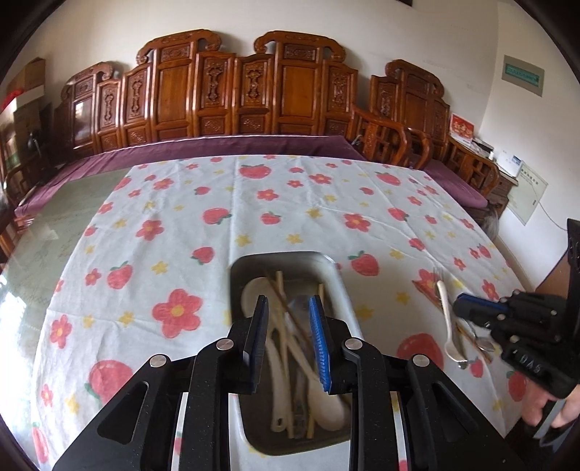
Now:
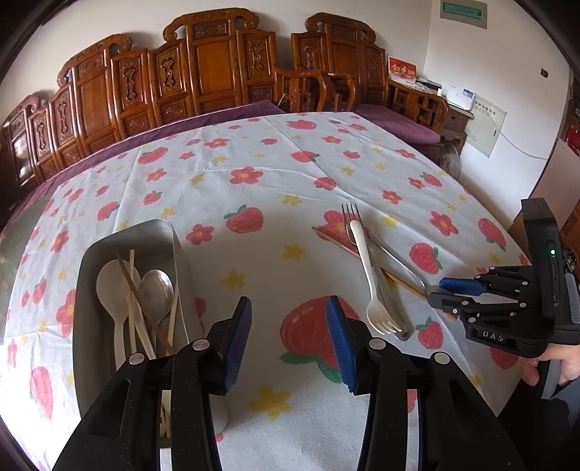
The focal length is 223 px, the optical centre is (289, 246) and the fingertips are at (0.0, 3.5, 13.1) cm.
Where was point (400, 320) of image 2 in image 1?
[462, 355]
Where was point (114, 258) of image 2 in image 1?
[261, 275]
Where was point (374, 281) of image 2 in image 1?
[450, 328]
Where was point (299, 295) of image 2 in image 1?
[408, 330]
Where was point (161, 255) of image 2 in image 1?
[297, 280]
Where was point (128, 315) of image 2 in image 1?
[279, 333]
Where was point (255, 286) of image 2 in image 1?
[381, 319]
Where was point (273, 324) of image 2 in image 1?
[393, 348]
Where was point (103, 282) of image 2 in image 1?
[250, 296]
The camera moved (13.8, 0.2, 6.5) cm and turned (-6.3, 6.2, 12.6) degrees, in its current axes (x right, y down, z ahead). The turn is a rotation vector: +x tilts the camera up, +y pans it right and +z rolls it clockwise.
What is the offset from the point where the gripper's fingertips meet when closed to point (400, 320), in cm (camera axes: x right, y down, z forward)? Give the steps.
Same point in image 1: (462, 355)
Lens distortion: too large to triangulate
Depth by eye ≈ 19.5 cm
Right of the camera ≈ 11.1 cm
Down from the camera ≈ 7.4 cm
From the fingertips = (right, down, depth) - fingertips = (11.1, 7.4, 19.5) - (0.0, 3.5, 13.1) = (11.1, 3.9, 6.4) cm
Would closing now pinch that exact spot? no
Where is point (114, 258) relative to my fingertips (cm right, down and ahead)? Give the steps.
Same point in image 1: (261, 275)
Lens distortion: too large to triangulate
Depth by eye ≈ 19.6 cm
Right of the camera ≈ -19.9 cm
Down from the camera ≈ 1.4 cm
From the fingertips = (right, down, depth) - fingertips = (-19.9, 1.4, 19.6) - (0.0, 3.5, 13.1) = (-19.9, -2.1, 6.5) cm
Would closing now pinch that exact spot? no
